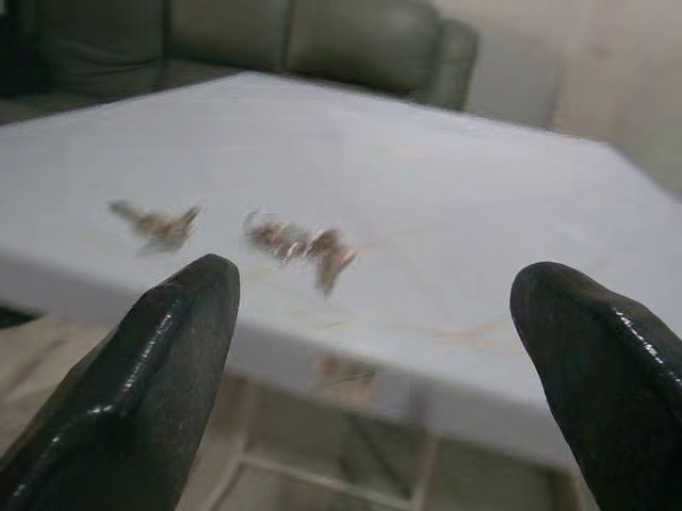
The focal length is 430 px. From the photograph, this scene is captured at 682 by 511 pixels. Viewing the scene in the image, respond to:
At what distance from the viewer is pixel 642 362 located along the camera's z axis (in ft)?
0.203

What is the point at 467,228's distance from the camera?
1.158ft

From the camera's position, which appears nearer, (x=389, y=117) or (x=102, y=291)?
(x=102, y=291)

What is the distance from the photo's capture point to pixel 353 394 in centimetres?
21.9

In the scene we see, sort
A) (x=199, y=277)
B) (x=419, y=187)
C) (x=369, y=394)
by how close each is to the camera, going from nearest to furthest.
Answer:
(x=199, y=277), (x=369, y=394), (x=419, y=187)

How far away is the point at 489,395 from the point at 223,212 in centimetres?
20.8

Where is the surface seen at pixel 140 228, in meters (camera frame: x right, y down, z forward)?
(-0.126, -0.016, 0.268)

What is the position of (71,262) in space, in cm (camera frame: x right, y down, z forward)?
(-14.9, 0.5, 23.5)

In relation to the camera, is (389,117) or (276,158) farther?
(389,117)

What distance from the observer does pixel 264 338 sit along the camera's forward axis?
8.73 inches

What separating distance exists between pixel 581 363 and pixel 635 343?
1.2 cm

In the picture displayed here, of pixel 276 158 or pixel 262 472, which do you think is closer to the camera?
pixel 276 158

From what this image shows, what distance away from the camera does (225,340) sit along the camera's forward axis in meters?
0.093

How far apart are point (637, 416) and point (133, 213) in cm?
29.0

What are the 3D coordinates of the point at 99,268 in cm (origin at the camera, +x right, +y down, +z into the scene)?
(-13.2, 0.8, 23.3)

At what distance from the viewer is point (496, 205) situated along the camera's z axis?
0.415m

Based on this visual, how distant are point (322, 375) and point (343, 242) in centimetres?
10.1

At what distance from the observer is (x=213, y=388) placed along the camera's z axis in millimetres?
84

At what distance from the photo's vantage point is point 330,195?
36.9 cm

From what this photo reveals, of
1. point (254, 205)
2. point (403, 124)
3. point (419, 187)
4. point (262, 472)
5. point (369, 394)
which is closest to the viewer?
point (369, 394)

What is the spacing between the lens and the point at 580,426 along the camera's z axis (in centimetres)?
7.5

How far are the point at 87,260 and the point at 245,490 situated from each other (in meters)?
0.749

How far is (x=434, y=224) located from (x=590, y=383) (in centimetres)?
28.4
